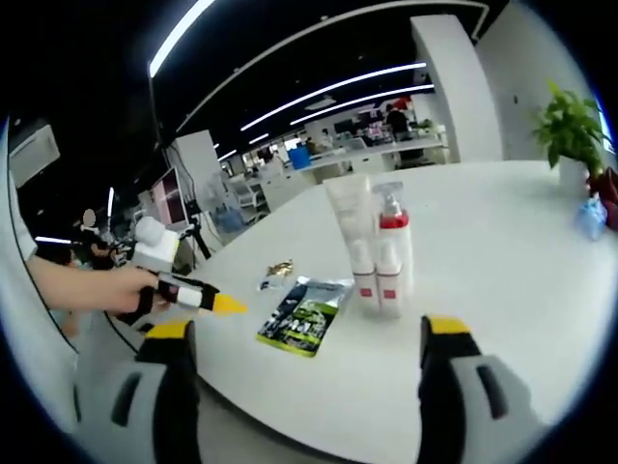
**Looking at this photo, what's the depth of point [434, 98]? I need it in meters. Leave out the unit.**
3.918

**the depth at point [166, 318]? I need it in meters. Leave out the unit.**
0.398

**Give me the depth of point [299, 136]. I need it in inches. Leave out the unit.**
213.0

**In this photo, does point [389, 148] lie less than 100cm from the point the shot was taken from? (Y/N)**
N

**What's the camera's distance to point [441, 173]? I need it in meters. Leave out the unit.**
0.753

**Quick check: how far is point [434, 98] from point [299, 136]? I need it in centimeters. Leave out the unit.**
418.2

